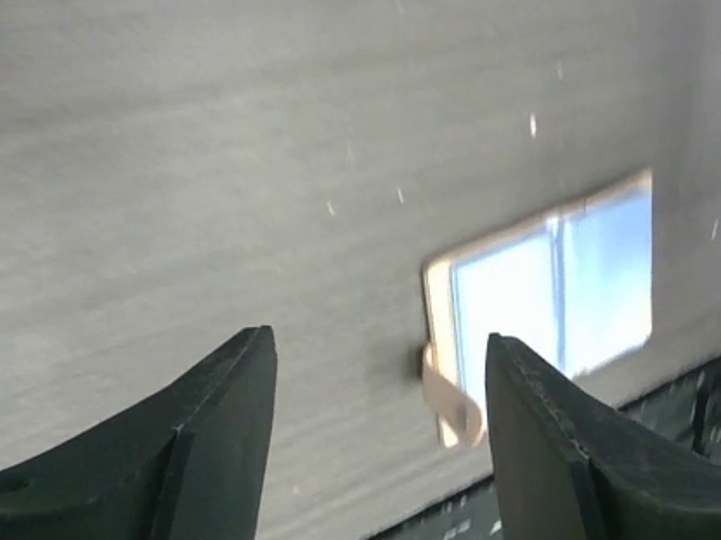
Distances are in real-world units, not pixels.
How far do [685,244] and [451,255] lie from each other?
0.620 ft

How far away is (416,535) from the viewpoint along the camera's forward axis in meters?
0.399

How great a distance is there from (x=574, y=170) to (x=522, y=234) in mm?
47

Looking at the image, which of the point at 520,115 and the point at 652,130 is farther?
the point at 652,130

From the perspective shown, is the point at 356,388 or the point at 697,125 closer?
the point at 356,388

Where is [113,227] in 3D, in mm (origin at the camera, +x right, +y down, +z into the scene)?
(-85, -15, 263)

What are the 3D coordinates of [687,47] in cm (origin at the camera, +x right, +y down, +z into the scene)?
(17.9, -12.2, 39.8)

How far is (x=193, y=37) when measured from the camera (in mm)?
257

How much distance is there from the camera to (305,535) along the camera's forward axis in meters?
0.357

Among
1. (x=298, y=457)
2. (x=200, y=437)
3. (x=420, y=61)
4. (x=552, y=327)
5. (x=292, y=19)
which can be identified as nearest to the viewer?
(x=200, y=437)

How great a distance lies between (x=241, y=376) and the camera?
11.6 centimetres

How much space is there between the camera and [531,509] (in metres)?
0.099

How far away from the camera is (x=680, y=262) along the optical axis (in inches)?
17.95

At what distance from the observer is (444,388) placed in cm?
36.4

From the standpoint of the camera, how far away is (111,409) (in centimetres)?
28.3

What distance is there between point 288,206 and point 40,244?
0.091 m

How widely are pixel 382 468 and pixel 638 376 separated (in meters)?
0.197

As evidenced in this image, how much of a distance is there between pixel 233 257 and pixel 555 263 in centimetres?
17.5

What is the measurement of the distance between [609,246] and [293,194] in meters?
0.195

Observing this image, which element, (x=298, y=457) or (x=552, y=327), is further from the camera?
(x=552, y=327)

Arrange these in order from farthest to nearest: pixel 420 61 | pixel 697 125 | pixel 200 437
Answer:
pixel 697 125 → pixel 420 61 → pixel 200 437

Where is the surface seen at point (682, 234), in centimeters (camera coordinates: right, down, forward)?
(19.7, -2.2, 44.8)

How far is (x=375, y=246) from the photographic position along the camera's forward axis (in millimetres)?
326
